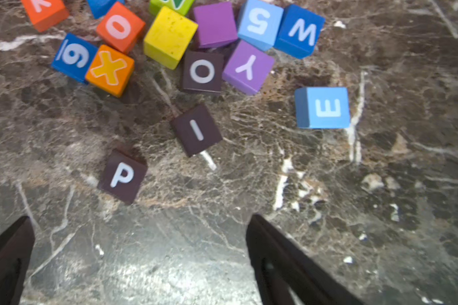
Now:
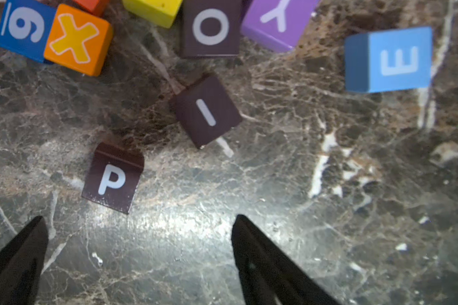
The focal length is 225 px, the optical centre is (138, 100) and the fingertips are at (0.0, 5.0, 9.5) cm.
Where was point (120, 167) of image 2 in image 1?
[130, 165]
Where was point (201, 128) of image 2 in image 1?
[192, 141]
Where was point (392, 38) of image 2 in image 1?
[322, 91]
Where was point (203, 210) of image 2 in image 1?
[191, 213]
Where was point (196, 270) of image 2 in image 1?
[182, 268]
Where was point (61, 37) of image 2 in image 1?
[100, 65]
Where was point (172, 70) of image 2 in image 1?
[173, 99]
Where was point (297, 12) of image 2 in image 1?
[260, 68]
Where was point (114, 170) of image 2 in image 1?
[125, 167]
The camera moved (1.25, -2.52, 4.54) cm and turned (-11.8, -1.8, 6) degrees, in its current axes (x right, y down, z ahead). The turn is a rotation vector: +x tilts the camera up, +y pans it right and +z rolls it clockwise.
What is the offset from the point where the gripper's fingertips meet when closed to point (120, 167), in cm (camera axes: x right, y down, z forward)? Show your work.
Match in image 1: (130, 165)
Lens distortion: small
Corrected for the turn = (130, 165) rotated by (11.8, 1.8, -6) degrees = (141, 117)
Disparity in y = 117 - 167 = -50 px
Pixels from centre = 117 - 100 = 17 px
Depth = (focal length · move down - pixels from centre · move ahead) / disparity = (225 · (-2.52) - 17 · 4.54) / (-50) = (-567 - 77.18) / (-50) = -644.18 / (-50) = 12.9 cm
Right of the camera ≈ -1.0 cm
Down from the camera ≈ 3.6 cm
Offset = (right, down, depth) - fingertips = (-1.0, 3.6, 12.9) - (0.0, 5.0, 9.5) = (-1.0, -1.4, 3.4) cm
Between the fingers? no
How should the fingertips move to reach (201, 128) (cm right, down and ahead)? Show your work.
Match in image 1: (192, 141)
Lens distortion: small
Corrected for the turn = (192, 141) rotated by (11.8, 1.8, -6) degrees = (200, 88)
Disparity in y = 88 - 128 = -40 px
Pixels from centre = 88 - 100 = -12 px
Depth = (focal length · move down - pixels from centre · move ahead) / disparity = (225 · (-2.52) - (-12) · 4.54) / (-40) = (-567 - (-54.48)) / (-40) = -512.52 / (-40) = 12.8 cm
Right of the camera = (x - centre x) · depth / focal length = (201 - 138) · 12.8 / 225 = 3.6 cm
Down from the camera = (y - centre y) · depth / focal length = (128 - 100) · 12.8 / 225 = 1.6 cm
Offset = (right, down, depth) - fingertips = (3.6, 1.6, 12.8) - (0.0, 5.0, 9.5) = (3.6, -3.4, 3.3) cm
Between the fingers? no
